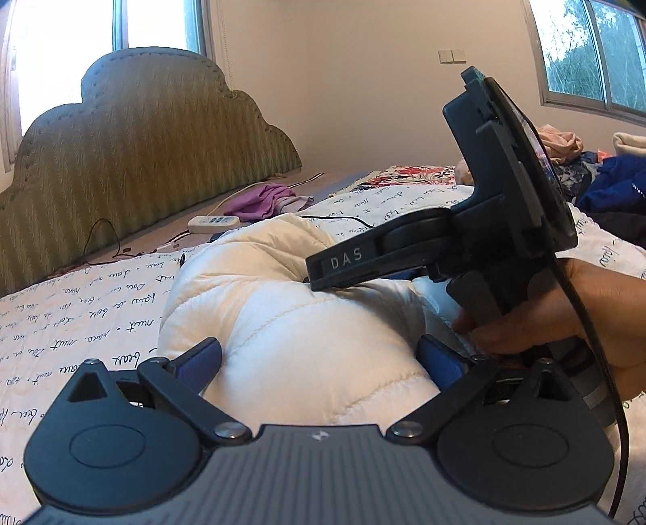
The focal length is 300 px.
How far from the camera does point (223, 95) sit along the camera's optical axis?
4.364ft

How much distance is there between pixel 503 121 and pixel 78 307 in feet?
1.83

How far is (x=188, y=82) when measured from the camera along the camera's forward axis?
1113 millimetres

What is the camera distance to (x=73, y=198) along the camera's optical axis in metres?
0.74

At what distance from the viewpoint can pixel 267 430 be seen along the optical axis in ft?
0.20

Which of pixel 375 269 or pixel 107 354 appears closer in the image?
pixel 375 269

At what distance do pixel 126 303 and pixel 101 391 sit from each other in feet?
1.20

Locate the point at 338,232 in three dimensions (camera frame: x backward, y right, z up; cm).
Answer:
(-51.8, 3.2, 6.3)

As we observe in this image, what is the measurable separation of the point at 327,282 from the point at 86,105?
1.16 metres

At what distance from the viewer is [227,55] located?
134.1 cm

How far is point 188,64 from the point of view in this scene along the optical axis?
1084mm

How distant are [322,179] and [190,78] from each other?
2.738 ft

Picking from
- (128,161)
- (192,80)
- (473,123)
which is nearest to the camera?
(473,123)

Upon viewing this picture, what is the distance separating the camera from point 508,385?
8.0cm

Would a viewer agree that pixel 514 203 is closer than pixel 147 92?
Yes

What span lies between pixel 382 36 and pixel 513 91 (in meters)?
0.91

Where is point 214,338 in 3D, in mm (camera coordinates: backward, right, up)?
(-129, -48, -32)

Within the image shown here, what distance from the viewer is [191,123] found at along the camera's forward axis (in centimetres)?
117.9

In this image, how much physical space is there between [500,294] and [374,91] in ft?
6.49

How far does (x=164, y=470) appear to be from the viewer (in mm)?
43

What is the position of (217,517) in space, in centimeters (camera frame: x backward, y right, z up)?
(-3.5, -1.7, -4.1)

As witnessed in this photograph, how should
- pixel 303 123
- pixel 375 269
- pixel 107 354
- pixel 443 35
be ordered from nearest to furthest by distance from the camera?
pixel 375 269, pixel 107 354, pixel 443 35, pixel 303 123

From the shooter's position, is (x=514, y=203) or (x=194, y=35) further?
(x=194, y=35)
